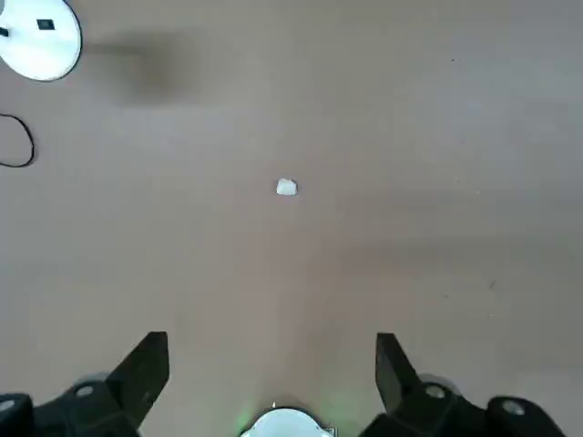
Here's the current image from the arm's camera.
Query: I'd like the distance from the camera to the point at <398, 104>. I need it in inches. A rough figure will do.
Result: 23
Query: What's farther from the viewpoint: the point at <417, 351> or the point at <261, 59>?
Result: point at <417, 351>
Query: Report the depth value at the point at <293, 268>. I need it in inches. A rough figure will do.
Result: 25
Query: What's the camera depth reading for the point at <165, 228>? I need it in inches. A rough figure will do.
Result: 25
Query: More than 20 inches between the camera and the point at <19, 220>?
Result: yep
